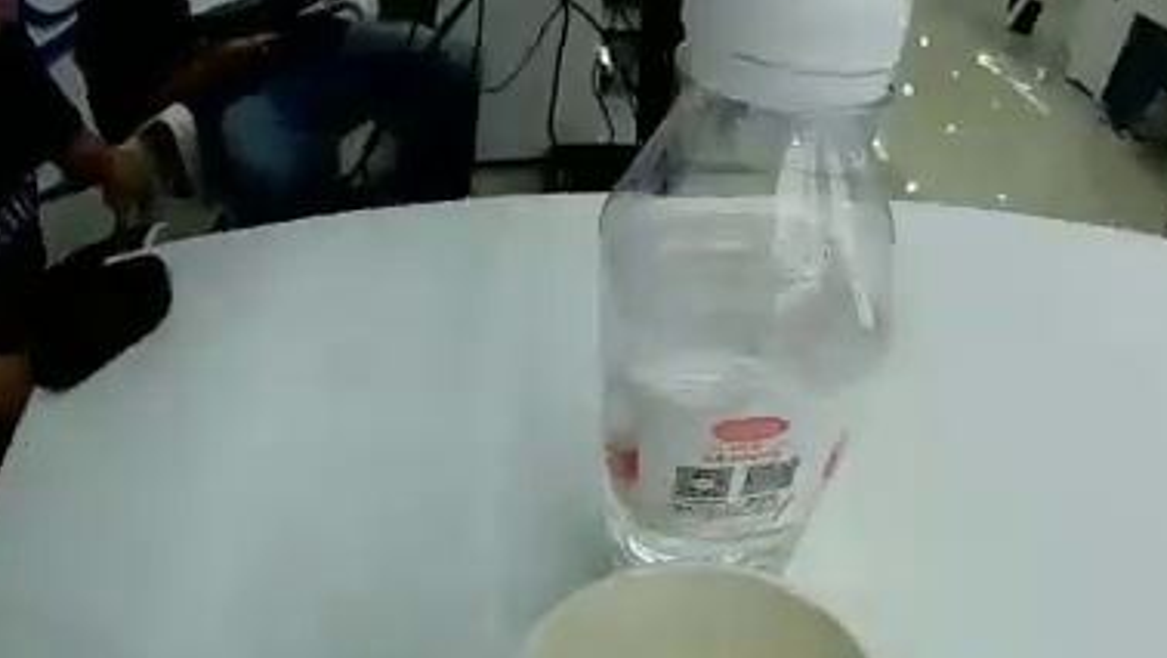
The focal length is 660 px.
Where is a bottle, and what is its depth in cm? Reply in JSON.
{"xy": [745, 227], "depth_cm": 9.5}
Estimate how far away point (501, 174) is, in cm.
164.1
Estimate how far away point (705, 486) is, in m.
0.124
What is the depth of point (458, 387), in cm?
24.2
